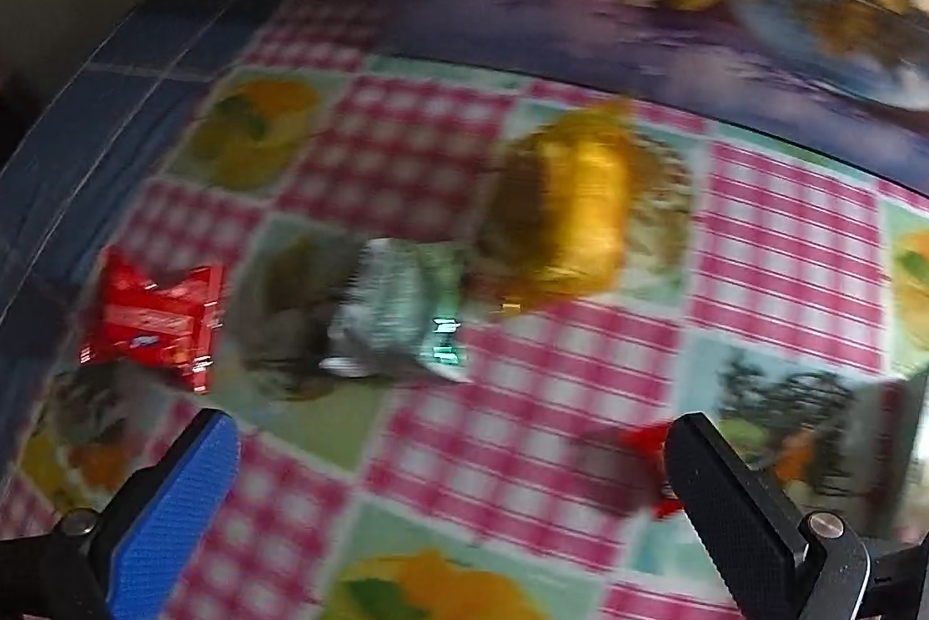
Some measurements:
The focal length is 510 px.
Looking at the image, the silver-green packet near (397, 315) is positioned relative to the yellow packet near (564, 209) in this vertical direction: down.
Vertical direction of the yellow packet near (564, 209) from the red packet near (151, 315) in the frame: up
Moving the silver-green packet near (397, 315) over to the yellow packet near (564, 209) requires a horizontal shift in the frame to the right.
Left/right direction to push the red packet near (151, 315) to the silver-green packet near (397, 315): right.
